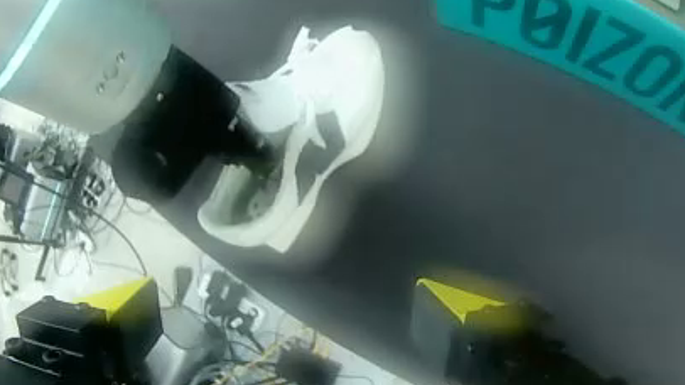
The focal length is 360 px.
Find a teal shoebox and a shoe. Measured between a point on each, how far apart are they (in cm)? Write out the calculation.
Teal shoebox: pixel (562, 4), depth: about 23.4 cm
Shoe: pixel (319, 105), depth: about 36.3 cm
Offset in the image plane: about 23.6 cm
Depth offset = 36.3 - 23.4 = 12.9 cm
Total distance = sqrt(offset in the image plane^2 + depth offset^2) = sqrt(23.6^2 + 12.9^2) = 26.9 cm
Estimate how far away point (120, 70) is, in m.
0.161
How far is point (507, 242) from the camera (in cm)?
32.1
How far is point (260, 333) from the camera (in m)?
1.086
